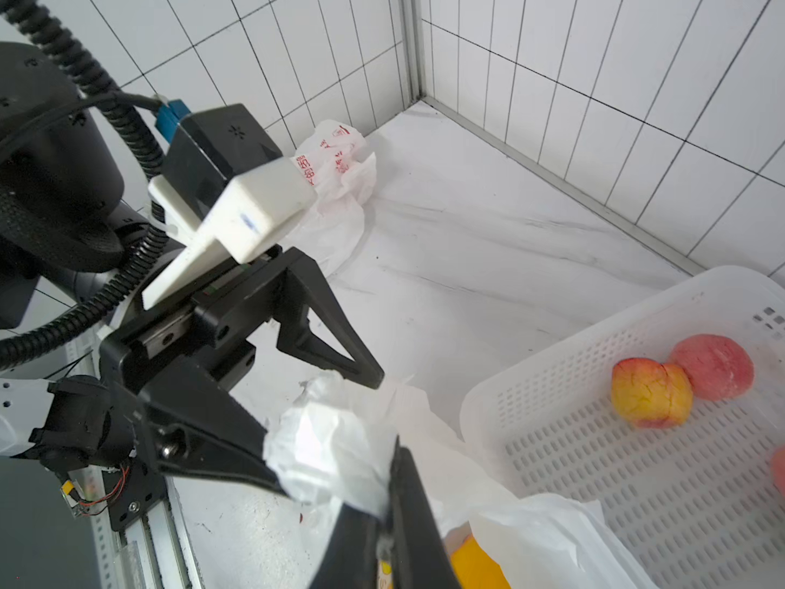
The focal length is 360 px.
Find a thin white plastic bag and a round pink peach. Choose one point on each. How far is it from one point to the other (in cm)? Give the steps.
Thin white plastic bag: pixel (333, 163), depth ~ 59.3 cm
Round pink peach: pixel (715, 362), depth ~ 37.6 cm
Gap across the image ~ 49.3 cm
Depth gap = 59.3 - 37.6 = 21.7 cm
Total distance = sqrt(gap across the image**2 + depth gap**2) = sqrt(49.3**2 + 21.7**2) = 53.9 cm
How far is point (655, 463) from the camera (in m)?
0.39
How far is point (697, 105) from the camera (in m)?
0.41
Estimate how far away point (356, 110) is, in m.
0.77
